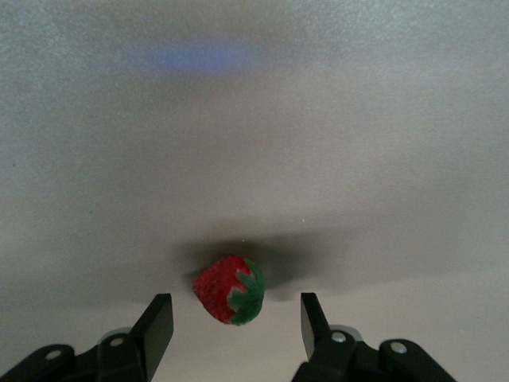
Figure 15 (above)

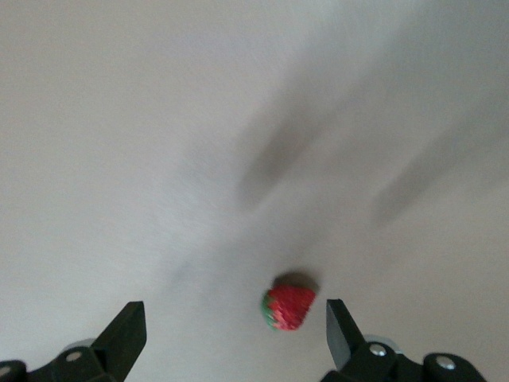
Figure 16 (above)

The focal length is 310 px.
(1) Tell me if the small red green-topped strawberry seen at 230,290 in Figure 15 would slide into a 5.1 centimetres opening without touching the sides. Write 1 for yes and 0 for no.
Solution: 1
